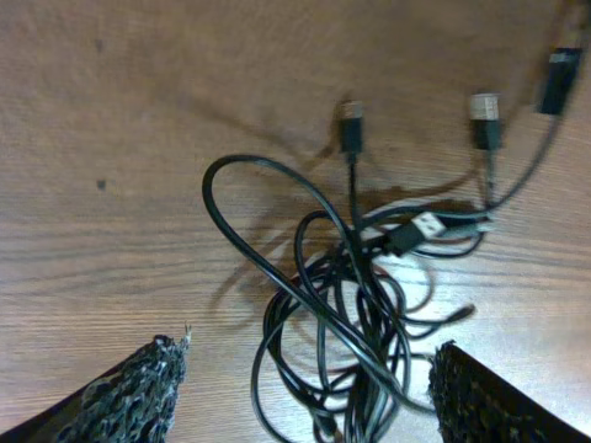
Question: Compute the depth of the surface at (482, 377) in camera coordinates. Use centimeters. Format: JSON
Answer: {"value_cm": 7.4}

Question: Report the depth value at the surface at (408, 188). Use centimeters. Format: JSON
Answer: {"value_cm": 21.4}

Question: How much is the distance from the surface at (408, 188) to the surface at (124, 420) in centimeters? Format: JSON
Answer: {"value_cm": 17.8}

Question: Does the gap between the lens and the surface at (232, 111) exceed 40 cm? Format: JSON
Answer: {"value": false}

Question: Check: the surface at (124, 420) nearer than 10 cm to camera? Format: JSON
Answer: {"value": true}

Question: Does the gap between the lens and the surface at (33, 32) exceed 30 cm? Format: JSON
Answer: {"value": false}

